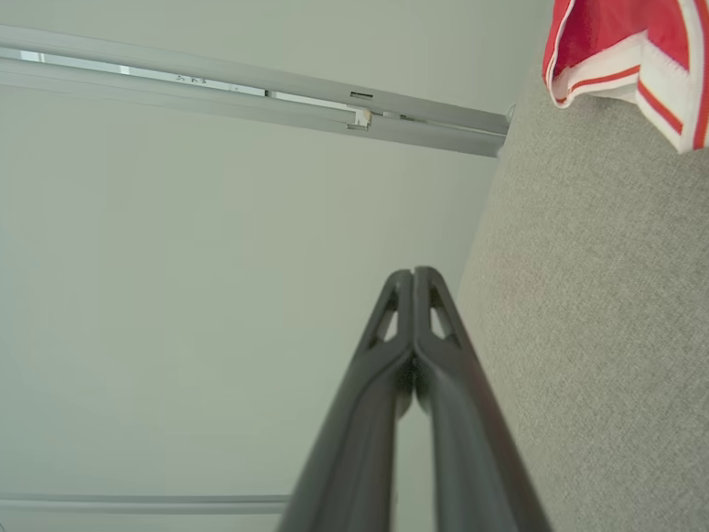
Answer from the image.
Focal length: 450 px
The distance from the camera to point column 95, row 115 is 56.3 cm.
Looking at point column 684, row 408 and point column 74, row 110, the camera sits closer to point column 684, row 408.
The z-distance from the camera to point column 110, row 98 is 55.1 cm.
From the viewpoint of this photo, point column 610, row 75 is 20.0 cm away.
